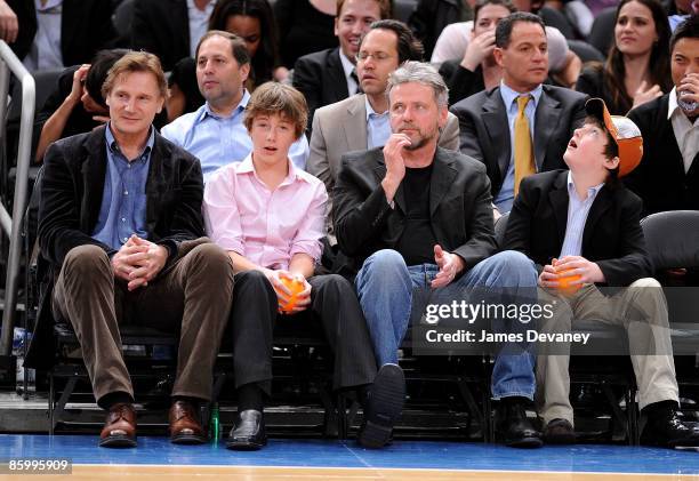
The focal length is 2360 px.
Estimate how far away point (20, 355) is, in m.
10.59
